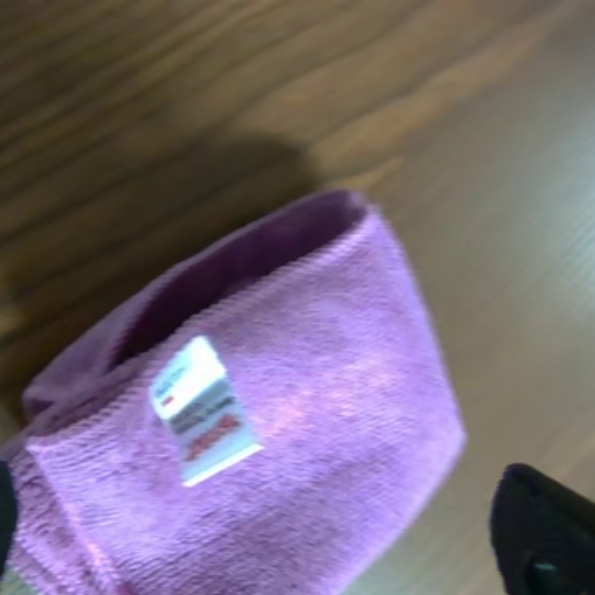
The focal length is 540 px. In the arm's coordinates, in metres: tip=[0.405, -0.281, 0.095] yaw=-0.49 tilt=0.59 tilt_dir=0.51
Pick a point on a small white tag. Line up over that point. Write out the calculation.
Small white tag: at (195, 402)
Where the gripper would land: (189, 438)
Error right in the image ≈ 0.004 m
Error up in the image ≈ 0.008 m
Image right, in the arm's axes = (cos(yaw), sin(yaw)) = (cos(-0.49), sin(-0.49)) = (0.882, -0.471)
Image up, in the arm's axes = (-sin(yaw), cos(yaw)) = (0.471, 0.882)
Move = error right × image right + error up × image up = 0.004 × (0.882, -0.471) + 0.008 × (0.471, 0.882) = (0.007, 0.005) m
Goal = tip + move = (0.405, -0.281) + (0.007, 0.005) = (0.412, -0.276) m
Distance to move = √(0.007² + 0.005²) = 0.009 m
Already lined up (within 0.02 m)? 0.009 < 0.02, so yes
